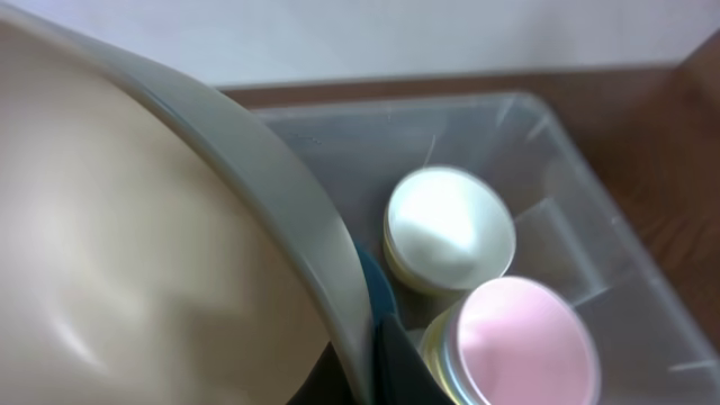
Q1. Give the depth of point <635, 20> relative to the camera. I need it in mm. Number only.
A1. 591

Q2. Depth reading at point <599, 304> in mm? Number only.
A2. 297

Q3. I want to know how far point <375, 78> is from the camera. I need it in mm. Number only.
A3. 513

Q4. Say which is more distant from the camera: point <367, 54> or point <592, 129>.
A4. point <592, 129>

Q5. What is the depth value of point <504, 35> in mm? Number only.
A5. 518

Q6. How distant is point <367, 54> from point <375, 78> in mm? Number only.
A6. 50

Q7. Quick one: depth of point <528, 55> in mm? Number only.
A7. 576

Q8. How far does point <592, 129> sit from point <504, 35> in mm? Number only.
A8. 212

